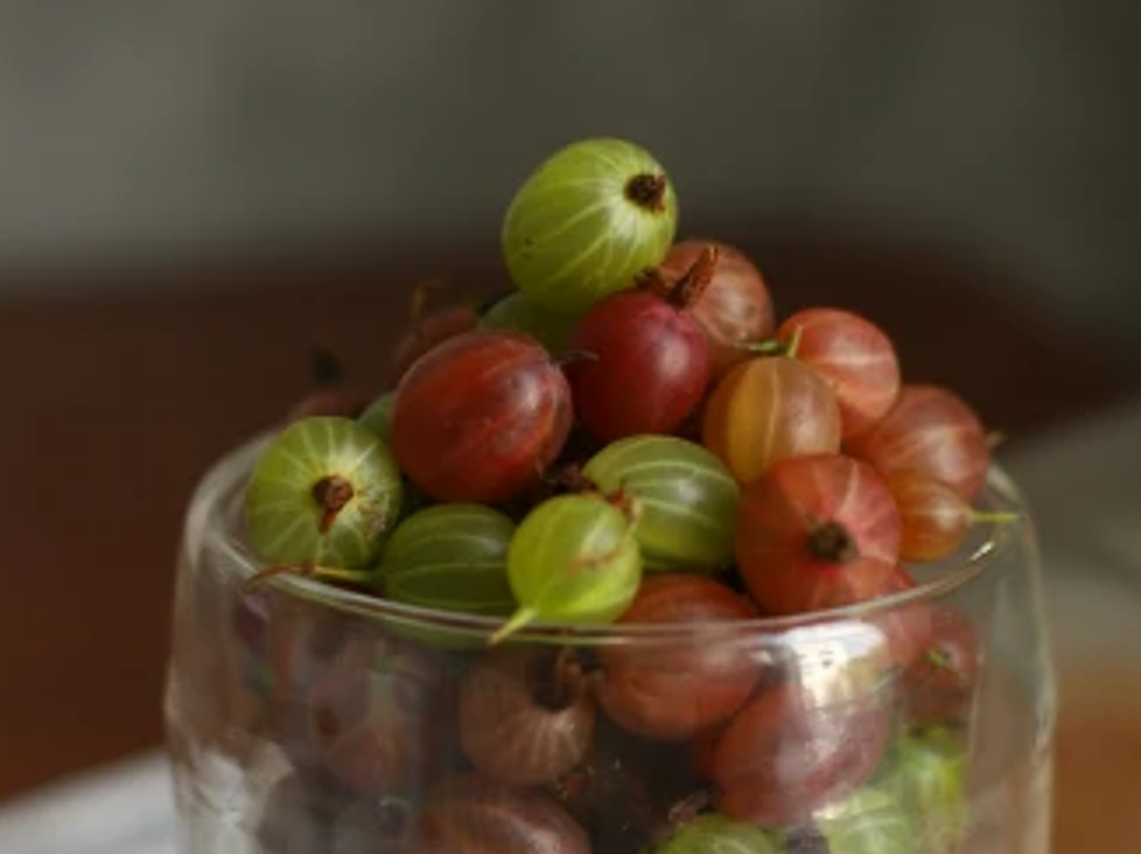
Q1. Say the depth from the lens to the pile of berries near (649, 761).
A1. 40.5 cm

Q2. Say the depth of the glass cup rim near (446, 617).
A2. 40.5 cm

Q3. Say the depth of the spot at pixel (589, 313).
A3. 42.1 cm

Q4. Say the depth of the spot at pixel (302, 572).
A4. 41.8 cm

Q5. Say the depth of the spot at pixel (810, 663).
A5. 40.4 cm

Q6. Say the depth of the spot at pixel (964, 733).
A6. 42.7 cm

